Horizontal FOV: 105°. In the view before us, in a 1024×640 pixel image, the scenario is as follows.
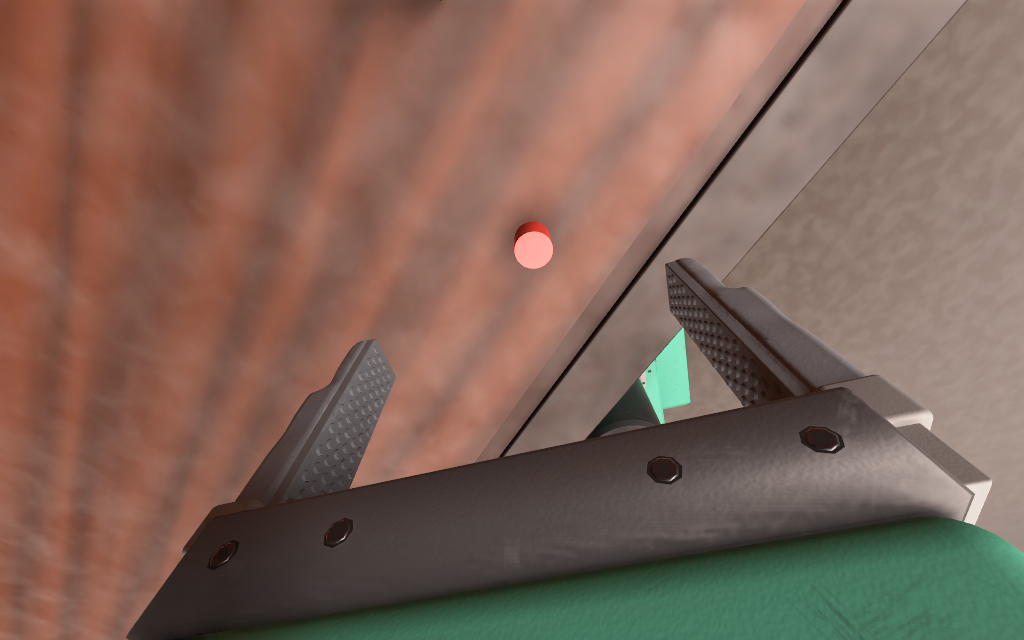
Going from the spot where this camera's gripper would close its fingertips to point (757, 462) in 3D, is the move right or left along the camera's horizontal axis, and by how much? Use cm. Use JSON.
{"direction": "right", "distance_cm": 2.9}

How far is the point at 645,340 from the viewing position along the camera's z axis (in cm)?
27.6

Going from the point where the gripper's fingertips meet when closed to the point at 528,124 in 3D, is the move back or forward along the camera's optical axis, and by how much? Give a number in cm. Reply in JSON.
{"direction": "forward", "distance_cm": 6.4}

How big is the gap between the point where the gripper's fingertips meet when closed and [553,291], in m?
0.116

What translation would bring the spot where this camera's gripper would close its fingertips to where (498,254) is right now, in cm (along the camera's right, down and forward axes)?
(-1.2, -4.3, 9.9)

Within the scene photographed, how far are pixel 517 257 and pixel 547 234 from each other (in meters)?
0.022

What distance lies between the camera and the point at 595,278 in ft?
0.851

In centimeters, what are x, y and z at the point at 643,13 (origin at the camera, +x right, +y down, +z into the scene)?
(6.4, -14.9, 19.4)

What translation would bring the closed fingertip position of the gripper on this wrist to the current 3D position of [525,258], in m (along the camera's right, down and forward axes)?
(0.005, -0.037, 0.077)

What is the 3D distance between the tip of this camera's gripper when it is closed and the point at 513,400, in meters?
0.166

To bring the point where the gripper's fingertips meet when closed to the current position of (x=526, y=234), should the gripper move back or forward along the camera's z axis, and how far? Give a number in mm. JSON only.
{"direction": "forward", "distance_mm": 70}

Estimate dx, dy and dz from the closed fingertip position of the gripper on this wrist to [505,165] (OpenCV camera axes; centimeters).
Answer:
(-0.7, -9.0, 7.4)

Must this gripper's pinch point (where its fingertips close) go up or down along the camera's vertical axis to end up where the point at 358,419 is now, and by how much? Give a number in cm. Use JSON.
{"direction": "down", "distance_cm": 3.1}

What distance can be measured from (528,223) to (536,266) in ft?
0.091

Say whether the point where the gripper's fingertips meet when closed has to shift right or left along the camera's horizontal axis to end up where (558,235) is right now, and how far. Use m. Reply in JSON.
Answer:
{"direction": "right", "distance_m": 0.026}

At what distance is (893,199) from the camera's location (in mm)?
977

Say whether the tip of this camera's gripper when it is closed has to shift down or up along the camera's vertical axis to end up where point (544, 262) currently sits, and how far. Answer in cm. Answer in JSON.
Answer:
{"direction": "up", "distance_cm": 3.5}

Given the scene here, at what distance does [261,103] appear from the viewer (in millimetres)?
212

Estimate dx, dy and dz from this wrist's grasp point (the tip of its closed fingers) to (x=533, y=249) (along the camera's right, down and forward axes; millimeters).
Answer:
(9, -42, 75)

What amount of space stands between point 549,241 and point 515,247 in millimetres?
20
